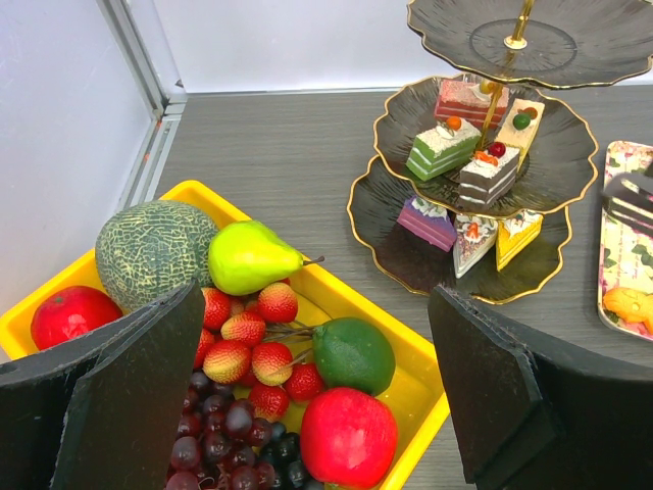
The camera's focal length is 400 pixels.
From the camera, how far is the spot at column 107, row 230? 362 mm
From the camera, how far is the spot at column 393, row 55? 639 mm
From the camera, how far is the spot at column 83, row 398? 72 mm
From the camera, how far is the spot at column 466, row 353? 113 mm
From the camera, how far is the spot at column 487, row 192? 313 mm
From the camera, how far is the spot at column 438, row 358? 140 mm
